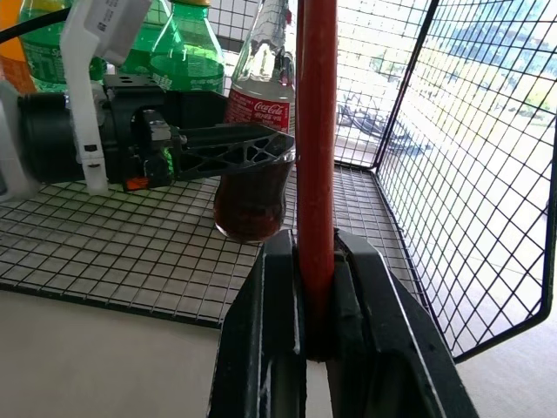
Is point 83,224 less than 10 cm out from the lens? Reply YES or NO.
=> NO
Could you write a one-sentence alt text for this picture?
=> A gripper holds a red stick upright in front of a black wire basket of drink bottles, while another robotic gripper reaches in from the left.
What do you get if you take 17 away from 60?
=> Taking 17 away from 60 leaves 43.
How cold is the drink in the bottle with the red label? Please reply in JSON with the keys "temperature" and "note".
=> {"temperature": null, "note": "The photo can't show how cold the drink is."}
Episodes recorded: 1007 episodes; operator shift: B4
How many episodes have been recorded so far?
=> 1007 episodes
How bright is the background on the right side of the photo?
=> Very bright, looks overexposed
